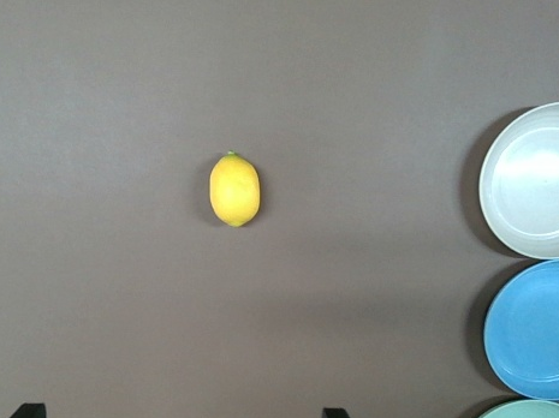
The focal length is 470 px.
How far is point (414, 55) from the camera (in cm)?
59.0
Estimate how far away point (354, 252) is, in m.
0.631
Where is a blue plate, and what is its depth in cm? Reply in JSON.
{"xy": [540, 321], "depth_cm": 63.6}
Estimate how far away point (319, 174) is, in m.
0.615
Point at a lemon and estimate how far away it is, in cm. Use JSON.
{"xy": [236, 192], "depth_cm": 56.2}
